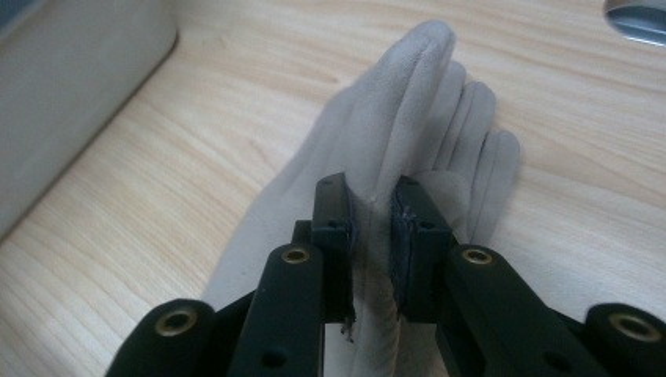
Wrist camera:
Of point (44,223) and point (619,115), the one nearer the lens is point (619,115).
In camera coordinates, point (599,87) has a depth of 169 mm.
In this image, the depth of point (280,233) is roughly 166 mm.
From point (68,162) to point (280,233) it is 156 mm.
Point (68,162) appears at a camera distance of 216 mm.
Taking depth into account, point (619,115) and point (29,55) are 294 mm apart.
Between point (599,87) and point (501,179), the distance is 76 mm.
